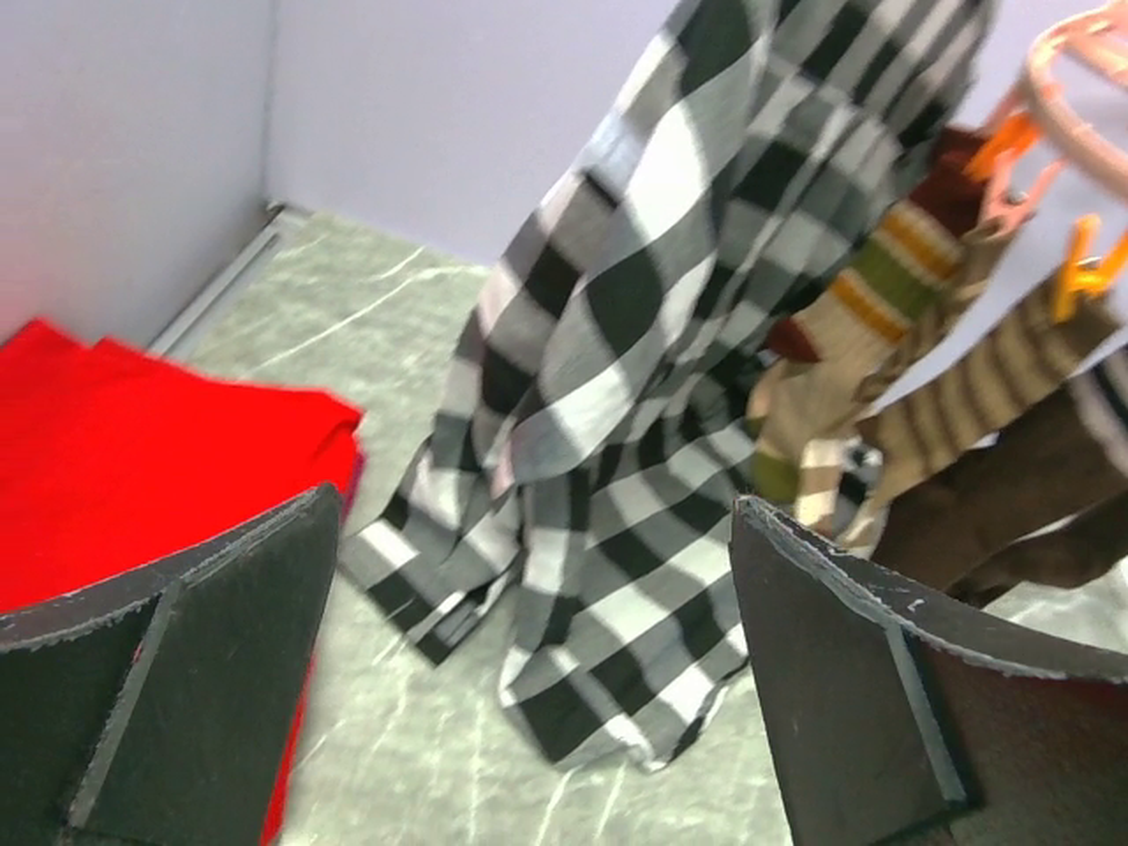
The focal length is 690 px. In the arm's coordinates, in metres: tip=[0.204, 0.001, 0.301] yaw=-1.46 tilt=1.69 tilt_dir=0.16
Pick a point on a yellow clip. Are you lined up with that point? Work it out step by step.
Yellow clip: pixel (1083, 277)
Spot straight below the gripper: below the picture
Gap right in the picture ≈ 0.297 m
Gap up in the picture ≈ 0.235 m
Picture right, in the arm's axes = (cos(yaw), sin(yaw)) = (cos(-1.46), sin(-1.46)) = (0.111, -0.994)
Picture up, in the arm's axes = (-sin(yaw), cos(yaw)) = (0.994, 0.111)
Move = gap right × picture right + gap up × picture up = 0.297 × (0.111, -0.994) + 0.235 × (0.994, 0.111) = (0.267, -0.269) m
Goal = tip + move = (0.204, 0.001) + (0.267, -0.269) = (0.471, -0.268) m
Length of the move = √(0.267² + (-0.269)²) = 0.379 m
Lined up (within 0.02 m)? 0.379 ≥ 0.02, so no
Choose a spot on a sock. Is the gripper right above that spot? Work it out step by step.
Sock: pixel (1016, 365)
Spot straight below the gripper: below the picture
Gap right in the picture ≈ 0.310 m
Gap up in the picture ≈ 0.236 m
Picture right, in the arm's axes = (cos(yaw), sin(yaw)) = (cos(-1.46), sin(-1.46)) = (0.111, -0.994)
Picture up, in the arm's axes = (-sin(yaw), cos(yaw)) = (0.994, 0.111)
Move = gap right × picture right + gap up × picture up = 0.310 × (0.111, -0.994) + 0.236 × (0.994, 0.111) = (0.269, -0.282) m
Goal = tip + move = (0.204, 0.001) + (0.269, -0.282) = (0.473, -0.281) m
Length of the move = √(0.269² + (-0.282)²) = 0.390 m
Lined up (within 0.02 m)? 0.390 ≥ 0.02, so no
